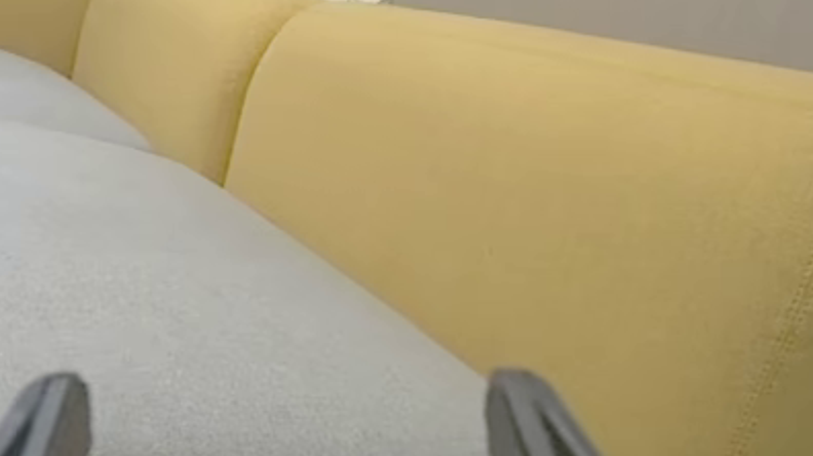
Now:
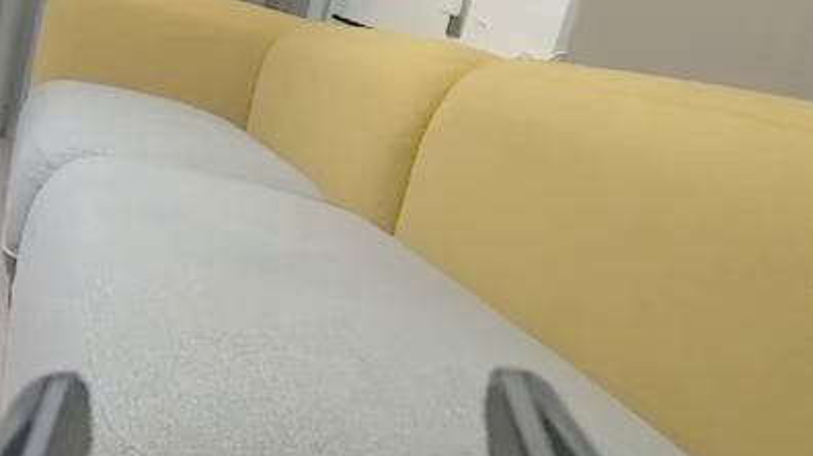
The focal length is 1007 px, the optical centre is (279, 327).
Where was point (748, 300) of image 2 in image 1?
[567, 242]
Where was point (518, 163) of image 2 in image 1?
[344, 108]
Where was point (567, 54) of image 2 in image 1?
out of view
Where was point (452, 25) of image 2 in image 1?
out of view
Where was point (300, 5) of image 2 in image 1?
out of view
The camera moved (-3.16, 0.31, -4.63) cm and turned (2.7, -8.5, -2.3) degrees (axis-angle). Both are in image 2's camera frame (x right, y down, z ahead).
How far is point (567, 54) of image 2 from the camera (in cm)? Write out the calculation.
In image 1: out of view, so can't triangulate
Depth: about 193.5 cm
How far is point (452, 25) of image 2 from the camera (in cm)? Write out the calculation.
In image 1: out of view, so can't triangulate
Depth: about 239.9 cm
